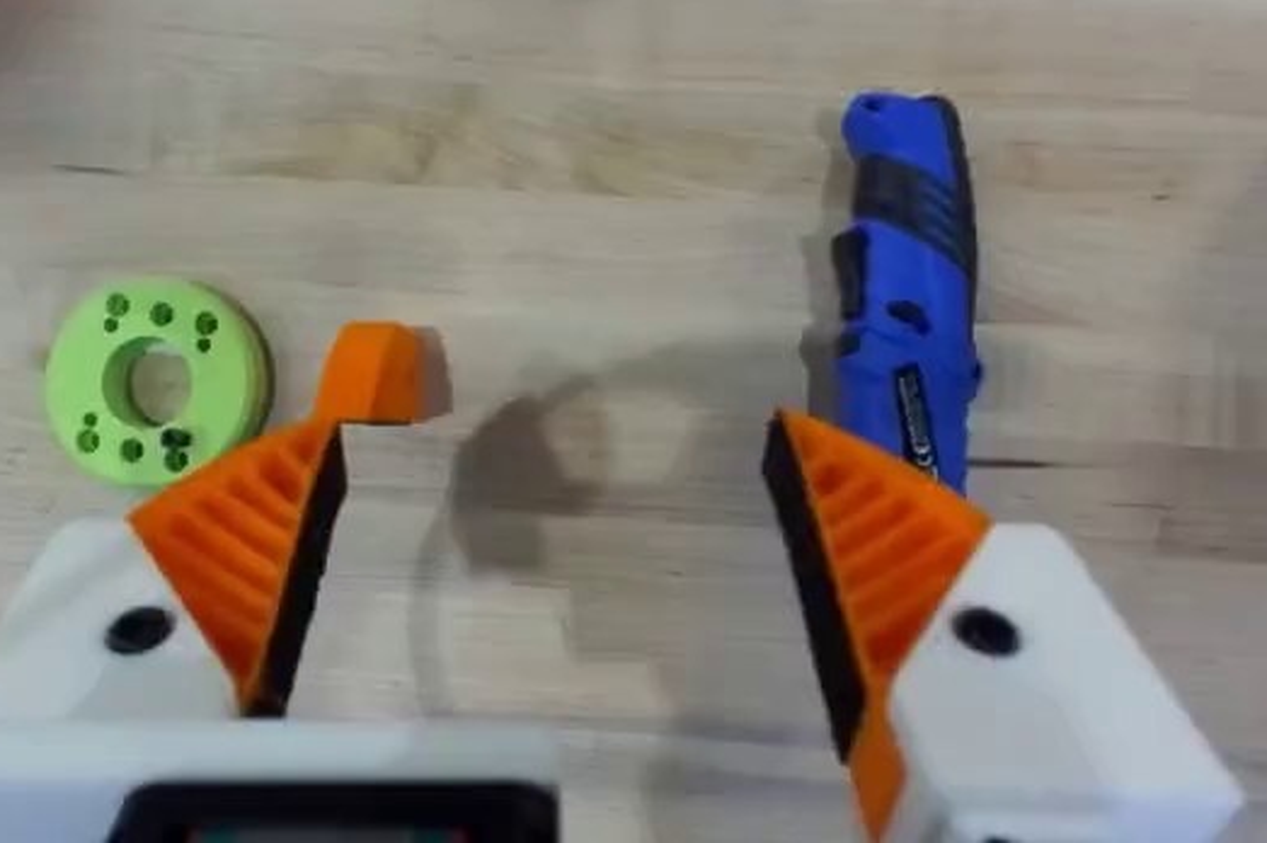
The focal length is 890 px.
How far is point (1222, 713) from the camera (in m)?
0.360
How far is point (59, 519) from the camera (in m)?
0.386
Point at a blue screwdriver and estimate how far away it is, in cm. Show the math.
Position in the image: (907, 248)
Edge pixels: (842, 294), (975, 291)
Size in the image = sqrt((975 - 842)^2 + (294 - 291)^2) = 133 px
Actual size: about 4.8 cm
Depth = focal length * actual size / size in the image = 890 * 4.8 / 133 = 32.1 cm
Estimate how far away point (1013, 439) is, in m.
0.369
